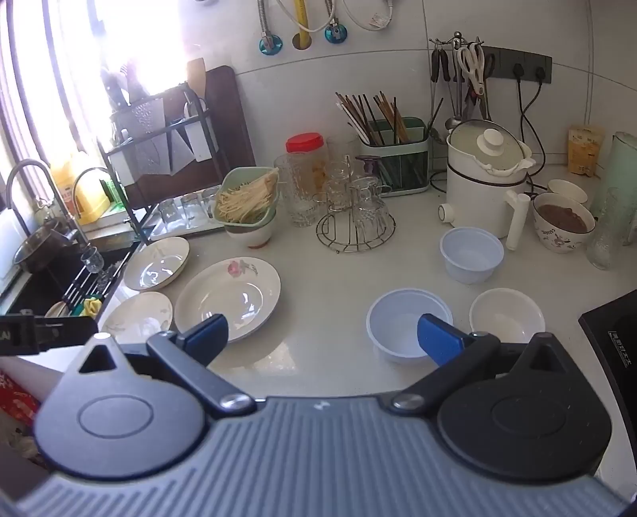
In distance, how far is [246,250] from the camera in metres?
0.634

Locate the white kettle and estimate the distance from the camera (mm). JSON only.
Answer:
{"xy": [486, 187], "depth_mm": 464}

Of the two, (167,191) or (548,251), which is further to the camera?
(167,191)

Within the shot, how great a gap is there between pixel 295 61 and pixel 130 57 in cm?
38.8

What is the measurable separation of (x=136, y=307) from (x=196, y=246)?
0.738 ft

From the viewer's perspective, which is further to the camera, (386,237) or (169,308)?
(386,237)

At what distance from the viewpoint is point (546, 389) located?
48mm

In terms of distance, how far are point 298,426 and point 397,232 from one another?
0.584 m

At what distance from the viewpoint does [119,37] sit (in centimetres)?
52.3

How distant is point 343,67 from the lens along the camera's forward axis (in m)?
0.621

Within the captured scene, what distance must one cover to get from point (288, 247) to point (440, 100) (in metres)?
0.534

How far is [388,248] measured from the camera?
0.568 meters

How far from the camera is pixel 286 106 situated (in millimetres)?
680

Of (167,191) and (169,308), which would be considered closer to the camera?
(169,308)

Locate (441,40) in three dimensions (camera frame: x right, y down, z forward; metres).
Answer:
(0.299, -0.511, 0.563)

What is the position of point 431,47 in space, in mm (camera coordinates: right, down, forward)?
(272, -491, 579)

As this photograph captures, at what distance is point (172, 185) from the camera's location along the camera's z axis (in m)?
0.705

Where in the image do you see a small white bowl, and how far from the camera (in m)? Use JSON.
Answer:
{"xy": [507, 316], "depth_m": 0.382}

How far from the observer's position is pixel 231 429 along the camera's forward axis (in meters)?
0.045
